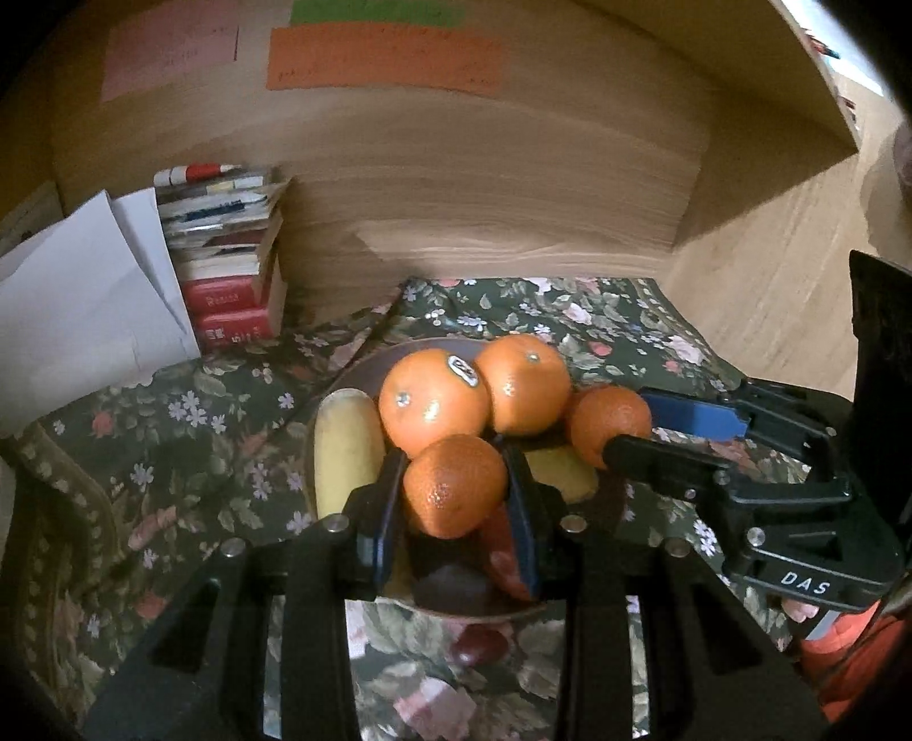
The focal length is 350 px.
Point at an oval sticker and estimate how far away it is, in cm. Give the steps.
Location: (463, 369)
Edges: (447, 357), (479, 383)
Span in pixels = sqrt((479 - 447)^2 + (383 - 357)^2) = 41 px
Physical span ≈ 2.1 cm
Distance from the camera = focal length * physical span / span in pixels = 350 * 2.1 / 41 = 17.9 cm
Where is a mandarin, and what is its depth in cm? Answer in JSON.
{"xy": [456, 486], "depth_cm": 9.4}
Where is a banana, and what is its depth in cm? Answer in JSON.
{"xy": [347, 450], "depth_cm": 15.4}
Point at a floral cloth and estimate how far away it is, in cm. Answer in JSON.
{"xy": [187, 422], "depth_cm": 18.1}
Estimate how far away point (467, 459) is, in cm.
10.0
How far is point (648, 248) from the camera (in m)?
0.43
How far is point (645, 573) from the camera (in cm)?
6.1
